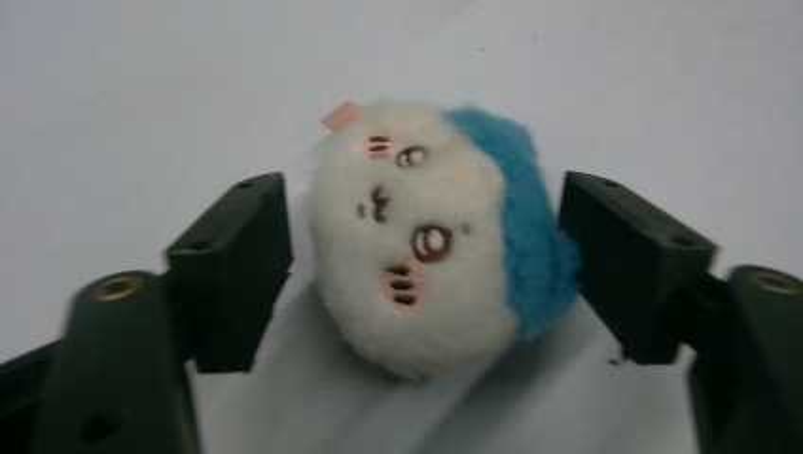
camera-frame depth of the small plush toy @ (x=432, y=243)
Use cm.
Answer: 8.7 centimetres
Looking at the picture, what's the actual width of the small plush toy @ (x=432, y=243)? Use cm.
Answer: 5.1 centimetres
